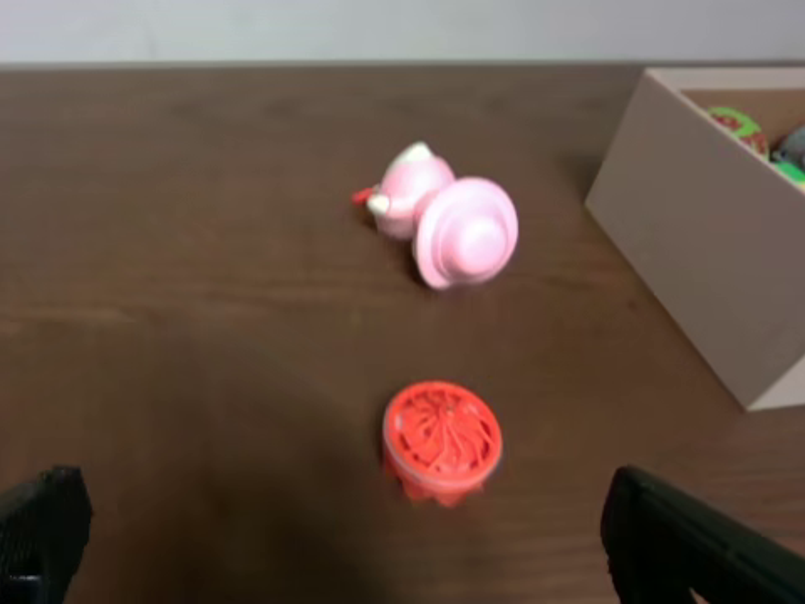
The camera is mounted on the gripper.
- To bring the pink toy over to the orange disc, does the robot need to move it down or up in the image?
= down
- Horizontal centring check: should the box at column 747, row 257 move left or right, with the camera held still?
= left
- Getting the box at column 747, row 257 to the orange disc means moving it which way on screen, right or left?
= left
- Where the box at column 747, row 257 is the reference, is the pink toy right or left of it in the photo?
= left
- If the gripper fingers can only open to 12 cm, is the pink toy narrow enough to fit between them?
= Yes.
